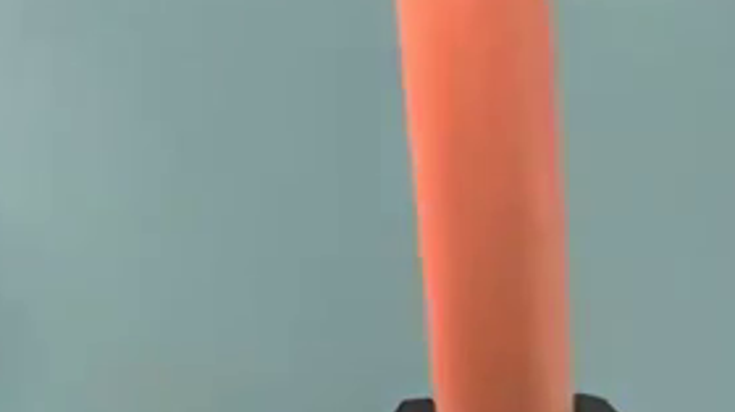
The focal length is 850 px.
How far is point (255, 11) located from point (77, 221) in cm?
13.3

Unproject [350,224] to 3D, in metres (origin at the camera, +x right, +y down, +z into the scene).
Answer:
(-0.007, 0.009, 0.364)

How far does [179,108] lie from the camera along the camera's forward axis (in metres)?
0.420

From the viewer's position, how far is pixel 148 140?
417 mm

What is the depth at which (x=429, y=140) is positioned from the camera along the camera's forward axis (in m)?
0.077

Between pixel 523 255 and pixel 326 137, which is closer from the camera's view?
pixel 523 255

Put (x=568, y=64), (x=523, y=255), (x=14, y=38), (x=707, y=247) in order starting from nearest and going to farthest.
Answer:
(x=523, y=255) → (x=707, y=247) → (x=568, y=64) → (x=14, y=38)

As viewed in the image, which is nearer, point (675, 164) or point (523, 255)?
point (523, 255)

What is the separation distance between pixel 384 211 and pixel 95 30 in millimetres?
199

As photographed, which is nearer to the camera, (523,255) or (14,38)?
(523,255)

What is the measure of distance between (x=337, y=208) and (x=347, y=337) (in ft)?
0.193

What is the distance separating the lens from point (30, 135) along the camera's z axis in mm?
439

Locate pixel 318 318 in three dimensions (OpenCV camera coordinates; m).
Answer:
(-0.020, 0.047, 0.348)

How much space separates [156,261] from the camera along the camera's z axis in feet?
1.259

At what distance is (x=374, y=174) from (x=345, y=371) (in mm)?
88

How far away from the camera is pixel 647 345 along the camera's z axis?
305 millimetres

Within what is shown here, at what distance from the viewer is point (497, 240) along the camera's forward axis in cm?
7.6

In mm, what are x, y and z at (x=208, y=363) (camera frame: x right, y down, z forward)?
(-66, 66, 353)

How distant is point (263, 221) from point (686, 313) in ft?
0.592

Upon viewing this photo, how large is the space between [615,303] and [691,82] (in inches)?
3.98

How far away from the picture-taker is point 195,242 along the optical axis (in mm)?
382

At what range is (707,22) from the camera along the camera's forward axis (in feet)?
1.182

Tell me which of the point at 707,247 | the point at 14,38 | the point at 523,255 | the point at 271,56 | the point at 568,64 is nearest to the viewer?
the point at 523,255
